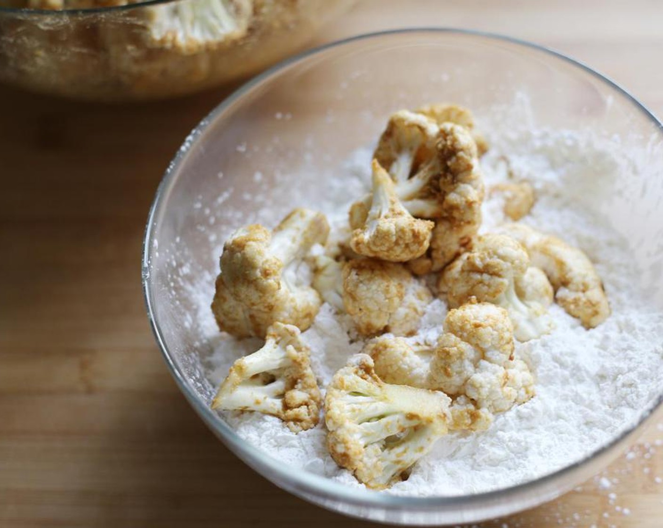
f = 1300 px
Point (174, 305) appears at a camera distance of 0.486 m.
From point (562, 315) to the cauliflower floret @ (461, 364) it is 0.054 m.
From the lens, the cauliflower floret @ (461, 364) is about 0.442 m away.
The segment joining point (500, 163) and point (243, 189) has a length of 0.106 m.
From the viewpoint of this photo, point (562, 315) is 0.475 m away.
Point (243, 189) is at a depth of 0.540 m.
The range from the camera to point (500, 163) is 0.532 m.
